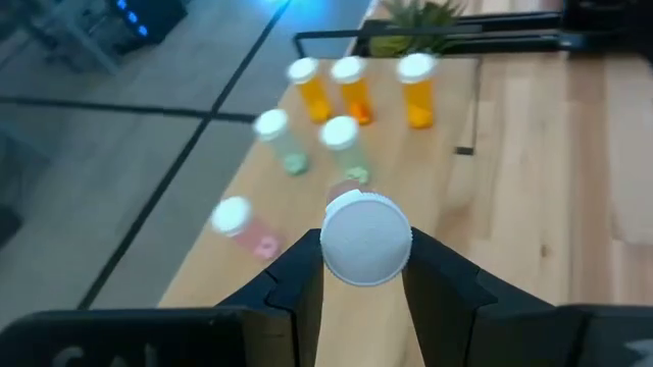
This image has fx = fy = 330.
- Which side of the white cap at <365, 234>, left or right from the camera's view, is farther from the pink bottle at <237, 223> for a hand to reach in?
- right
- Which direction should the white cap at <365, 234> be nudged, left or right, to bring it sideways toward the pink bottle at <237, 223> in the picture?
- left
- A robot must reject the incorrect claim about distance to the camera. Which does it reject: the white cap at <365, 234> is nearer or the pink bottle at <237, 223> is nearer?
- the pink bottle is nearer
